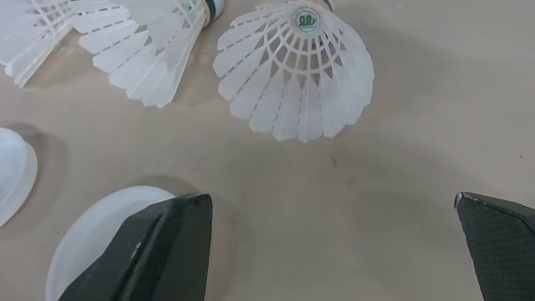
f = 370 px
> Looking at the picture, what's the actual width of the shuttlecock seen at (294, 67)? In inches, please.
Somewhere near 2.9 inches.
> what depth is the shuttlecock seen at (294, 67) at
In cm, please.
That's 18.2 centimeters.
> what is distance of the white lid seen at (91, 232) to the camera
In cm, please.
15.9 centimeters or so.
